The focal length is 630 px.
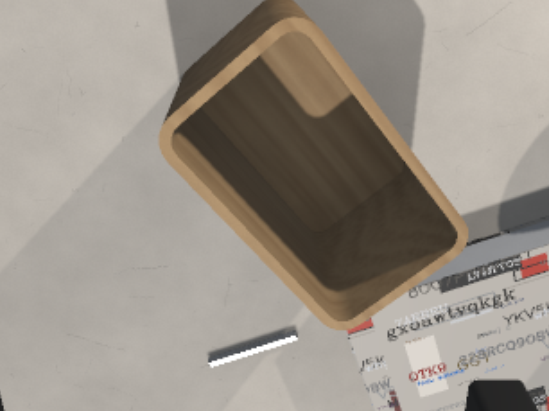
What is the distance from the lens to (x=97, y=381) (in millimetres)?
360

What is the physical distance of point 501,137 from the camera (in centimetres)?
31.7

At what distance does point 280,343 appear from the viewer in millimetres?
350

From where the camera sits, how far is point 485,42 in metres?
0.299

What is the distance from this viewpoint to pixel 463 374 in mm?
338

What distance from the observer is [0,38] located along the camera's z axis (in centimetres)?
28.8

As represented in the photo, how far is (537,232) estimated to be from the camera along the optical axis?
32.7cm

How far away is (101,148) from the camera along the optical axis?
0.309m
